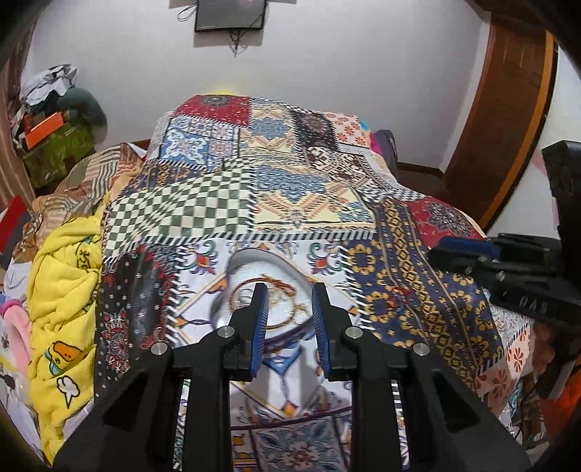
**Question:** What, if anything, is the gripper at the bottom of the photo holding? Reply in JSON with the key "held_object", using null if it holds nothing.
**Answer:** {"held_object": null}

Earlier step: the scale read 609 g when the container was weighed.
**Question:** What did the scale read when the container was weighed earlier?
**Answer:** The scale read 609 g.

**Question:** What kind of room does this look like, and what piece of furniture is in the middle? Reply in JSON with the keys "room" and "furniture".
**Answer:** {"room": "bedroom", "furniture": "bed"}

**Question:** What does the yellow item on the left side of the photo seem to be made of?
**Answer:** It seems to be made of soft fabric.

**Question:** More than 0.6 meters between the camera and pixel x=336, y=212? Answer in JSON.
**Answer:** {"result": false}

